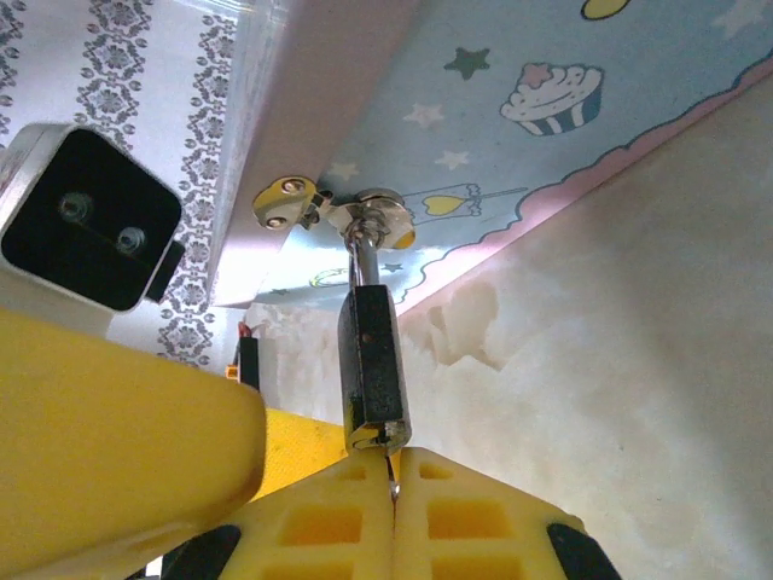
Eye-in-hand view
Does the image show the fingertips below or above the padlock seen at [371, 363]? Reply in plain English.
The fingertips appear below the padlock seen at [371, 363] in the image.

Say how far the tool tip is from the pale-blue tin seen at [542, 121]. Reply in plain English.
The pale-blue tin seen at [542, 121] is located 7.2 centimetres from the end effector's fingertips.

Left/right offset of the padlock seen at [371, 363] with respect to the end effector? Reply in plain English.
The lateral move that lines the hand up with the padlock seen at [371, 363] is 0.4 centimetres left.

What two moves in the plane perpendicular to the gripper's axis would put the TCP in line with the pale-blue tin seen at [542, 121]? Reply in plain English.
The in-plane displacement from the gripper axis to the pale-blue tin seen at [542, 121] amounts to 2.7 centimetres right and 6.4 centimetres up.

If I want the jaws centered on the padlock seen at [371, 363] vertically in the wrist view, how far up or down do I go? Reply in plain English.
Aligning the fingers with the padlock seen at [371, 363], as seen in the wrist camera, takes a vertical move of 2.1 centimetres up.

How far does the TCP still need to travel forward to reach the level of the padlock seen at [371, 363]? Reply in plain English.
The forward distance from the fingertips along the gripper's pointing direction to the padlock seen at [371, 363] is 0.8 centimetres.

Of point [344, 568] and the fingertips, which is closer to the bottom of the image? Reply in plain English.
Point [344, 568] is closer to the bottom edge than the fingertips.

